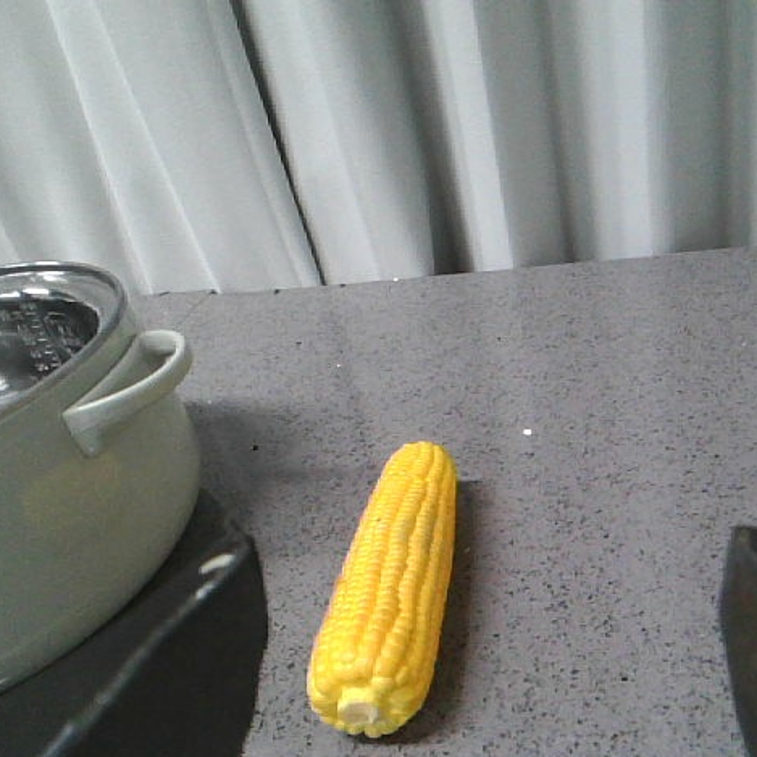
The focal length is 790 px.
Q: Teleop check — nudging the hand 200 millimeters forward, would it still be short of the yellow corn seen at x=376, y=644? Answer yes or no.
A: No
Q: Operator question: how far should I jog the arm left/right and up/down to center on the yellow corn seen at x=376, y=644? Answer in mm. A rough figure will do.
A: Left: 41 millimeters, down: 133 millimeters
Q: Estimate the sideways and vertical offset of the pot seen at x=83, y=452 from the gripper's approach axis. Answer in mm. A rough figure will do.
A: Left: 177 millimeters, down: 87 millimeters
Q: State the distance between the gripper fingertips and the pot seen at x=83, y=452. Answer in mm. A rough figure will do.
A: 297 millimeters
